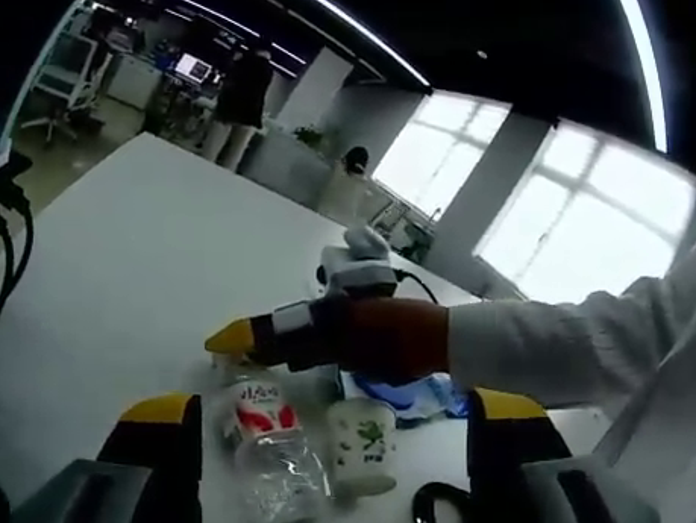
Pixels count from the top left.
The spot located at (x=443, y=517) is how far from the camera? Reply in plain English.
Approximately 25.5 cm.

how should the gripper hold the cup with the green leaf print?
Gently, without crushing the sides

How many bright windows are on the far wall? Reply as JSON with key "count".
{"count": 2}

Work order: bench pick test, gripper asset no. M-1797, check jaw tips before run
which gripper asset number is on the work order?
The gripper asset number is M-1797.

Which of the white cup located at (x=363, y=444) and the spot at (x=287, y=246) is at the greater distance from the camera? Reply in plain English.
The spot at (x=287, y=246).

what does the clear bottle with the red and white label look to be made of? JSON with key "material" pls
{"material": "plastic"}

